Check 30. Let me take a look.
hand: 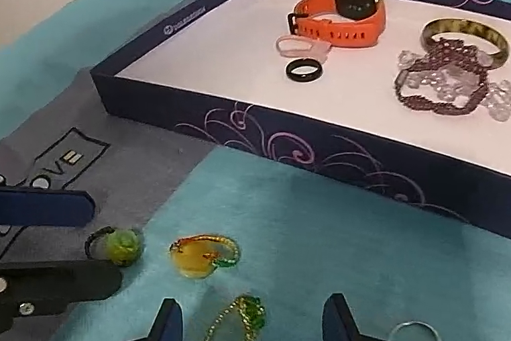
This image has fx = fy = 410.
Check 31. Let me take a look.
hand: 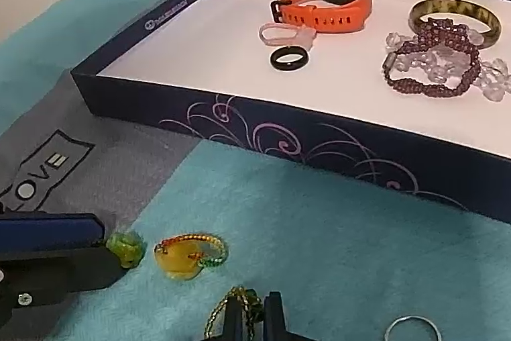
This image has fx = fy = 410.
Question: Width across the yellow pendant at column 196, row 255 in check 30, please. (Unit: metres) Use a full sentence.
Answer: The width across the yellow pendant at column 196, row 255 in check 30 works out to 0.016 meters.

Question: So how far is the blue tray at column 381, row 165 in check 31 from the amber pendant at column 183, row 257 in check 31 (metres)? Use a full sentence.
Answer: The distance from the blue tray at column 381, row 165 in check 31 to the amber pendant at column 183, row 257 in check 31 is 0.081 meters.

